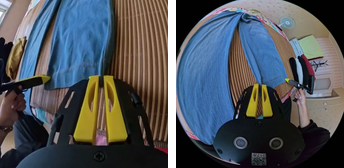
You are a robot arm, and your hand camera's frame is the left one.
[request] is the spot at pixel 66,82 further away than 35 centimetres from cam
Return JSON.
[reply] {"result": false}
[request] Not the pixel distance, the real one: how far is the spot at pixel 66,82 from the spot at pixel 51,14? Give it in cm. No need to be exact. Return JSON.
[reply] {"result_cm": 33}
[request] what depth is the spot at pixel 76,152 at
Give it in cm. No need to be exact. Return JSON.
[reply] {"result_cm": 5}
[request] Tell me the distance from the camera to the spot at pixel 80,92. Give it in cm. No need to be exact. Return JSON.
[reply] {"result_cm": 10}
